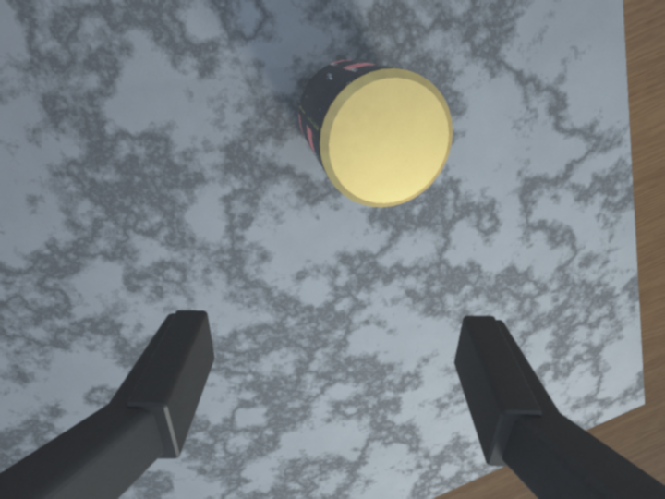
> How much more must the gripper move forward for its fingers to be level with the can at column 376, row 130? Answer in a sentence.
The forward distance from the fingertips along the gripper's axis to the can at column 376, row 130 is 13.8 cm.
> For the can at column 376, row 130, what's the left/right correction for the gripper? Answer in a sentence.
The side-to-side move that centers the gripper on the can at column 376, row 130 is 2.0 cm to the right.
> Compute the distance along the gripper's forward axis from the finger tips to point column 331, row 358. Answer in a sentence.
Measured along the approach axis, the fingertips are short of point column 331, row 358 by 23.1 cm.
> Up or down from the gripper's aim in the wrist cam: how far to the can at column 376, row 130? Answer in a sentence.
In the gripper's frame, the can at column 376, row 130's up/down displacement from the approach line is 2.0 cm up.
